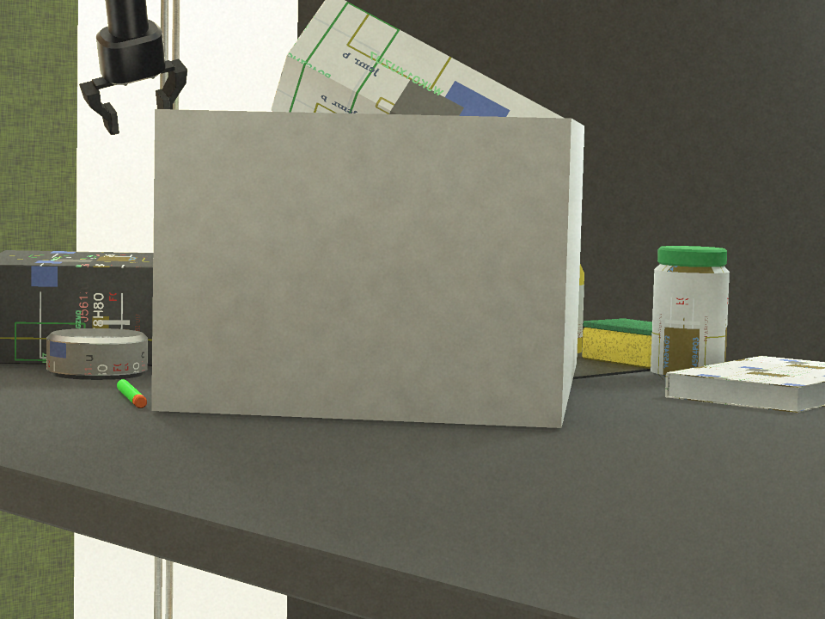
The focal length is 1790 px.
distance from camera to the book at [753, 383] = 1.42 meters
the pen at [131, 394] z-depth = 1.36 meters
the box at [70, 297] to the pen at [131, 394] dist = 0.24 meters
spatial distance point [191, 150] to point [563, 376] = 0.31 meters
